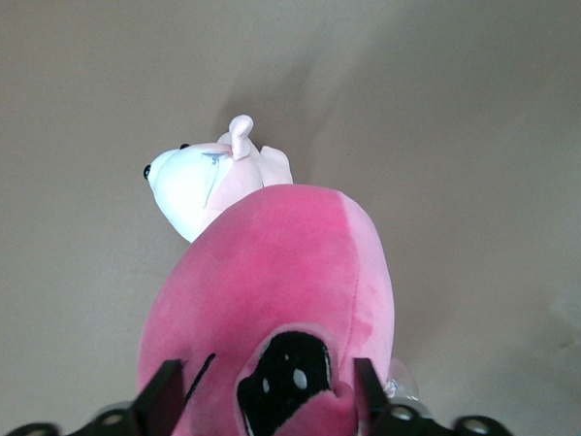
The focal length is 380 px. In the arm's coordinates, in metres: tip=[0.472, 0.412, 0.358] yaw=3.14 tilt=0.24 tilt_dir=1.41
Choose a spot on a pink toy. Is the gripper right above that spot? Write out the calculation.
Pink toy: pixel (280, 291)
Going straight down, the gripper lands at: (267, 371)
Offset right in the picture ≈ 0.006 m
Offset up in the picture ≈ 0.036 m
Picture right, in the arm's axes = (cos(yaw), sin(yaw)) = (cos(3.14), sin(3.14)) = (-1.000, 0.002)
Picture up, in the arm's axes = (-sin(yaw), cos(yaw)) = (-0.002, -1.000)
Move = offset right · picture right + offset up · picture up = 0.006 · (-1.000, 0.002) + 0.036 · (-0.002, -1.000) = (-0.006, -0.036) m
Target = tip + move = (0.472, 0.412) + (-0.006, -0.036) = (0.466, 0.376) m
Distance to move = √((-0.006)² + (-0.036)²) = 0.036 m
Lined up (within 0.02 m)? 0.036 ≥ 0.02, so no
